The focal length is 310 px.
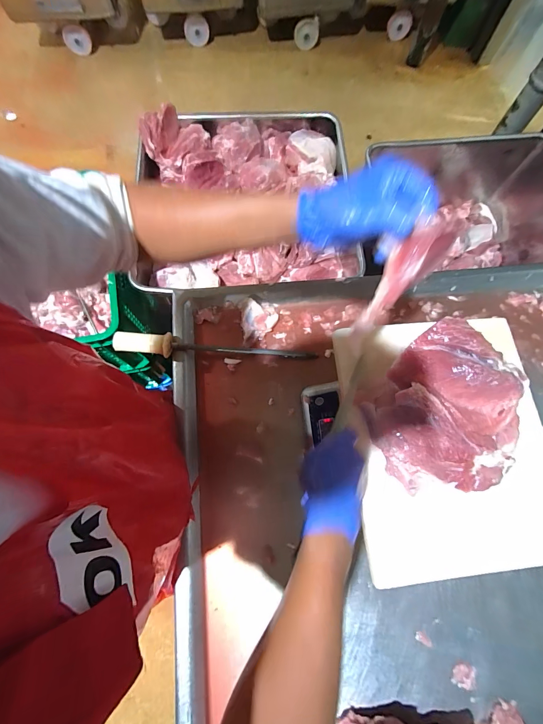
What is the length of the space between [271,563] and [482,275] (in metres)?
0.739

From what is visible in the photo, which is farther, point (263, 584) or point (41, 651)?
point (263, 584)

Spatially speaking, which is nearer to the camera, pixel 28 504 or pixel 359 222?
pixel 28 504

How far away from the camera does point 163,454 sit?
35.4 centimetres

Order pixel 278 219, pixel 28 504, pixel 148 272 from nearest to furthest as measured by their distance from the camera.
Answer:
1. pixel 28 504
2. pixel 278 219
3. pixel 148 272

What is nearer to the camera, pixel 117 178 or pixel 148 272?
pixel 117 178

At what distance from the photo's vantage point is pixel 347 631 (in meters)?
0.509

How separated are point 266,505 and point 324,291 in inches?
17.73

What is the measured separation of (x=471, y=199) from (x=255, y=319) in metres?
1.254

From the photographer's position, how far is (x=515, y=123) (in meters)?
1.448

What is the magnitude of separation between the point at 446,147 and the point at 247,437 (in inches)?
46.34

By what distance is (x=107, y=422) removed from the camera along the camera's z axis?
273 mm

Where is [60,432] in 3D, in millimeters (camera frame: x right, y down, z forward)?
(-149, 50, 220)

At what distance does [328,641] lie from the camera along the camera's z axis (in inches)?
9.73

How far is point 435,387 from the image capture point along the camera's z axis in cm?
42.6

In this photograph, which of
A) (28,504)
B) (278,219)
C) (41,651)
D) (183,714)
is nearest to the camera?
(41,651)

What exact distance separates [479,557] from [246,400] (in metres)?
0.431

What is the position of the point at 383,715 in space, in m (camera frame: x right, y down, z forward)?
(0.166, 0.526, 0.462)

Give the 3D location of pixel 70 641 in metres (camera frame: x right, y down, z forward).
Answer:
(-0.102, 0.141, 0.157)

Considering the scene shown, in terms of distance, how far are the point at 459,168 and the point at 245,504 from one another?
1.377 m

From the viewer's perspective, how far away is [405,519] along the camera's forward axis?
1.488ft

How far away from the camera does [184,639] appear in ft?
1.633

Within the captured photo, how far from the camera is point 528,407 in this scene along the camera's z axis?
0.495 m
